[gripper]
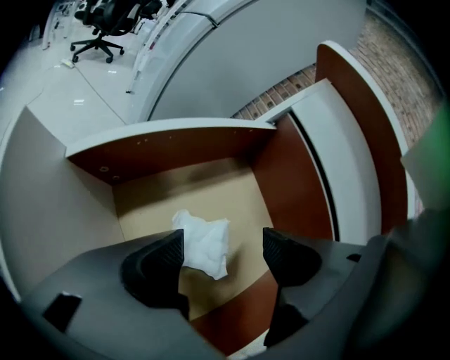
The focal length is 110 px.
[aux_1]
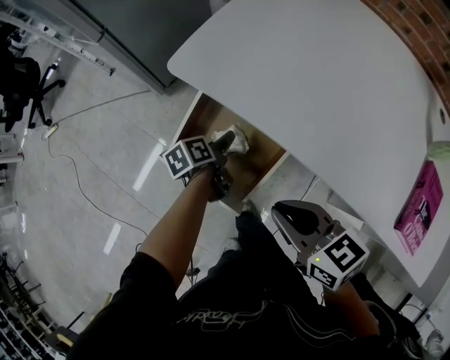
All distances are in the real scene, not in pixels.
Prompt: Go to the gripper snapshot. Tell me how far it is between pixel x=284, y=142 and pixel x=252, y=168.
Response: Approximately 4.3 inches.

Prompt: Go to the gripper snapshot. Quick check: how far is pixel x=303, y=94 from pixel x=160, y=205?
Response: The distance is about 11.1 inches.

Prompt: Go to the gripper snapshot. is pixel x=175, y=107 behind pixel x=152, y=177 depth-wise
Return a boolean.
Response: True

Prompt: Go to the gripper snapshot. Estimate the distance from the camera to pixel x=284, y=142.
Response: I'd estimate 6.5 inches.

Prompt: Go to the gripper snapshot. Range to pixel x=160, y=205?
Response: Estimated at 6.2 inches.

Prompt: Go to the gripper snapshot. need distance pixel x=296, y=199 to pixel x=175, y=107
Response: Straight line: 26.6 inches.

